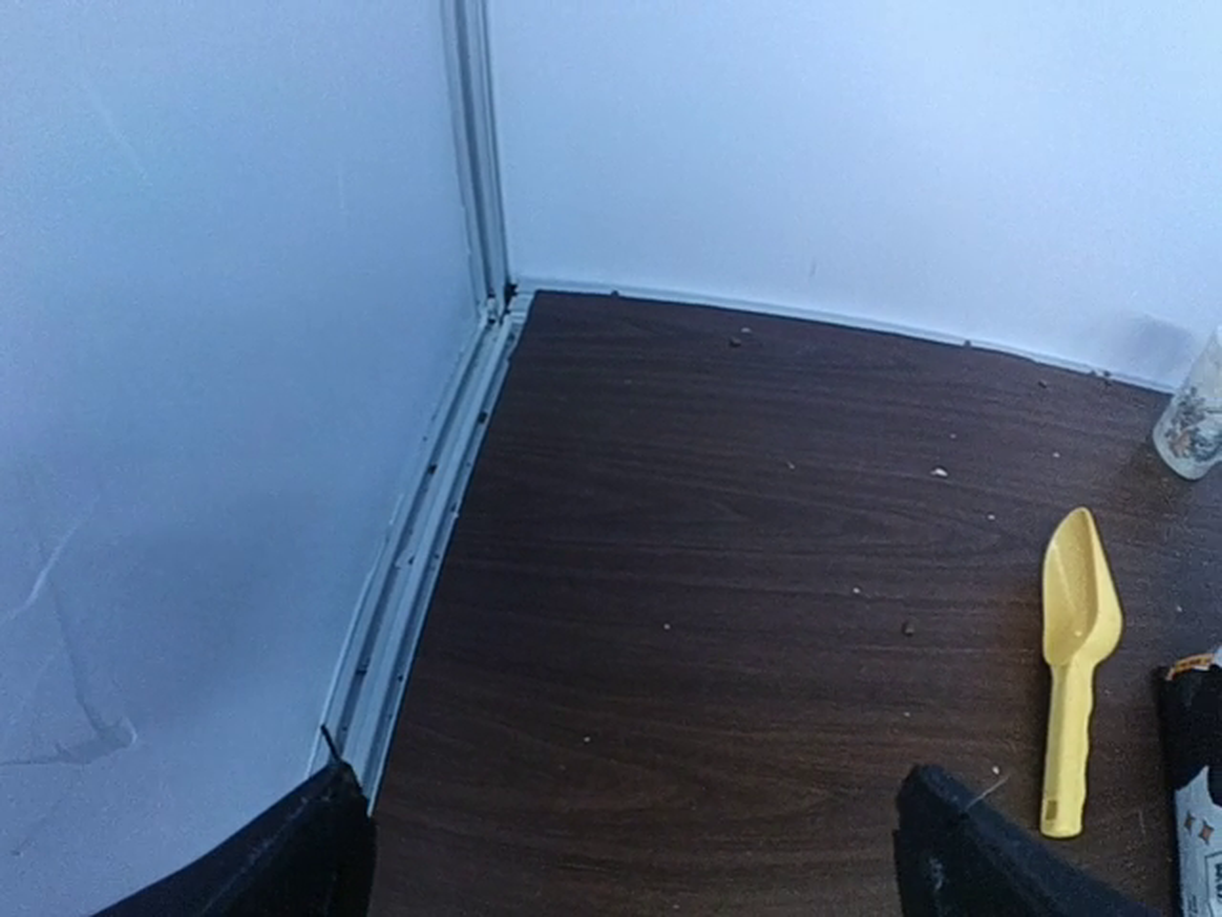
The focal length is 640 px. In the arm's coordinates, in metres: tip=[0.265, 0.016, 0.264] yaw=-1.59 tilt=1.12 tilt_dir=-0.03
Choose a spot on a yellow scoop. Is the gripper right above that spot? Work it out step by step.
Yellow scoop: pixel (1083, 619)
Spot straight below the gripper: (613, 891)
Offset right in the picture ~ 0.302 m
Offset up in the picture ~ 0.132 m
Picture right, in the arm's axes = (cos(yaw), sin(yaw)) = (cos(-1.59), sin(-1.59)) = (-0.019, -1.000)
Picture up, in the arm's axes = (-sin(yaw), cos(yaw)) = (1.000, -0.019)
Move = offset right * picture right + offset up * picture up = 0.302 * (-0.019, -1.000) + 0.132 * (1.000, -0.019) = (0.126, -0.305) m
Target = tip + move = (0.265, 0.016) + (0.126, -0.305) = (0.391, -0.289) m
Length of the move = sqrt(0.126**2 + (-0.305)**2) = 0.330 m
Lined up (within 0.02 m)? 0.330 >= 0.02, so no
